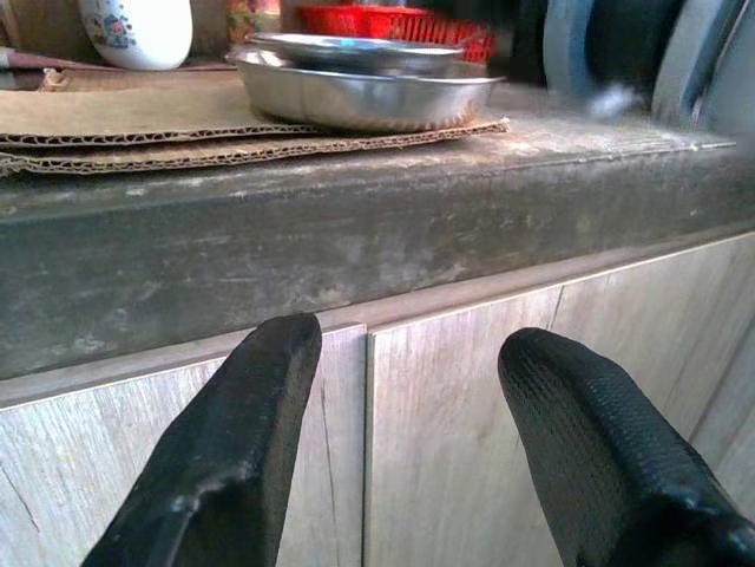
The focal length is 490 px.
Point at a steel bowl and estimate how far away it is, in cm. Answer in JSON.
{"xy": [366, 103], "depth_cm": 25.7}
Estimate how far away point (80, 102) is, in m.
0.29
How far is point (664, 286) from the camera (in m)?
0.40
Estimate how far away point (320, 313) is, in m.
0.27
